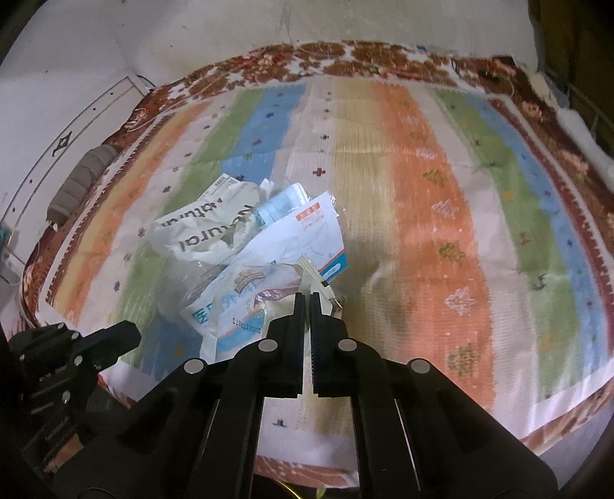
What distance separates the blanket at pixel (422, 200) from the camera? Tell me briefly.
Looks like 0.305 m.
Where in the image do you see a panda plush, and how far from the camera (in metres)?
I don't see any panda plush in this image.
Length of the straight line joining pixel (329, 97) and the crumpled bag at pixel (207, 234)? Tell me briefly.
Best guess: 0.502 m.
